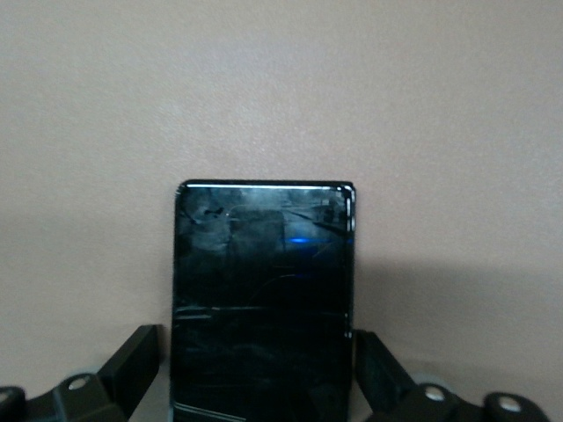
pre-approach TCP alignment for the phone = 3 mm to the right, then 32 mm up
